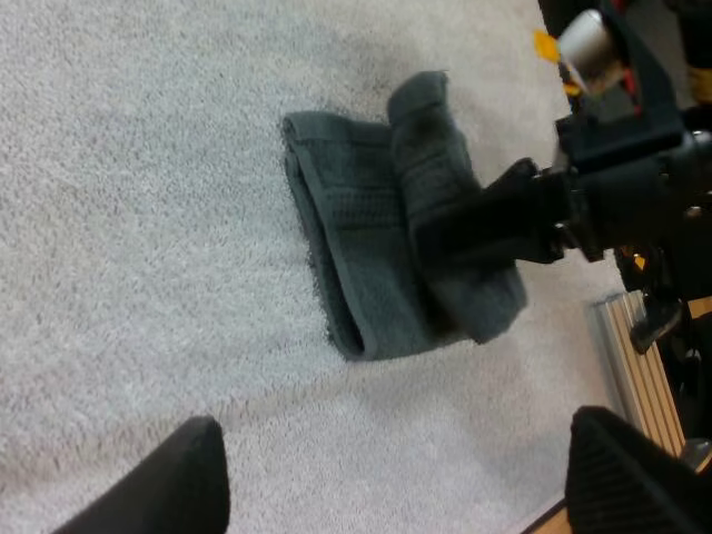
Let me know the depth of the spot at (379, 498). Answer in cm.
Approximately 36.2 centimetres
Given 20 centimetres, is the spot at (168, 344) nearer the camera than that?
No
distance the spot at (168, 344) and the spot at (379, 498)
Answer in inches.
Approximately 5.7 inches
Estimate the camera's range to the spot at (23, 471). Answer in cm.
Approximately 24.5 centimetres
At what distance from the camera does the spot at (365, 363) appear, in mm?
Approximately 378 millimetres
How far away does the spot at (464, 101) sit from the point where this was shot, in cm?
Approximately 52.3 centimetres
